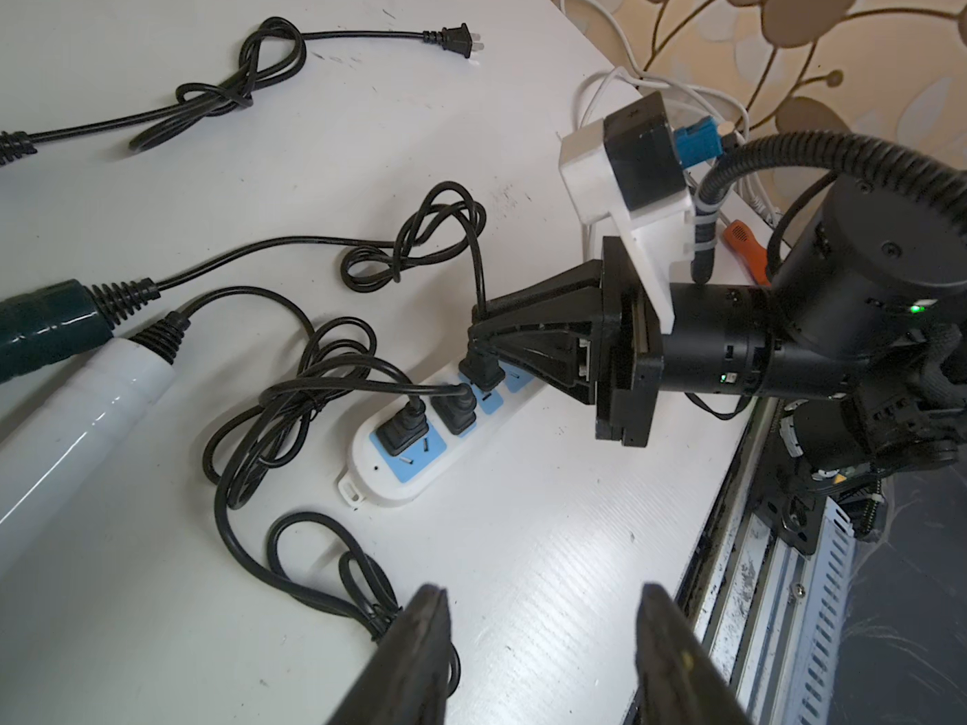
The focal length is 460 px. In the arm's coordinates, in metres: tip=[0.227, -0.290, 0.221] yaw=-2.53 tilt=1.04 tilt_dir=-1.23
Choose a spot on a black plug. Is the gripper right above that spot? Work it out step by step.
Black plug: at (482, 372)
Going straight down, the gripper lands at: (393, 620)
Gap right in the image ~ 0.028 m
Gap up in the image ~ 0.127 m
Image right, in the arm's axes = (cos(yaw), sin(yaw)) = (cos(-2.53), sin(-2.53)) = (-0.819, -0.574)
Image up, in the arm's axes = (-sin(yaw), cos(yaw)) = (0.574, -0.819)
Move = gap right * image right + gap up * image up = 0.028 * (-0.819, -0.574) + 0.127 * (0.574, -0.819) = (0.050, -0.120) m
New position = tip + move = (0.227, -0.290) + (0.050, -0.120) = (0.277, -0.410) m
Distance to move = sqrt(0.050**2 + (-0.120)**2) = 0.130 m
Lined up (within 0.02 m)? 0.130 >= 0.02, so no
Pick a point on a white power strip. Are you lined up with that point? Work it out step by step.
White power strip: at (400, 479)
Going straight down, the gripper lands at: (393, 620)
Gap right in the image ~ -0.010 m
Gap up in the image ~ 0.067 m
Image right, in the arm's axes = (cos(yaw), sin(yaw)) = (cos(-2.53), sin(-2.53)) = (-0.819, -0.574)
Image up, in the arm's axes = (-sin(yaw), cos(yaw)) = (0.574, -0.819)
Move = gap right * image right + gap up * image up = -0.010 * (-0.819, -0.574) + 0.067 * (0.574, -0.819) = (0.047, -0.049) m
New position = tip + move = (0.227, -0.290) + (0.047, -0.049) = (0.274, -0.339) m
Distance to move = sqrt(0.047**2 + (-0.049)**2) = 0.068 m
Lined up (within 0.02 m)? 0.068 >= 0.02, so no
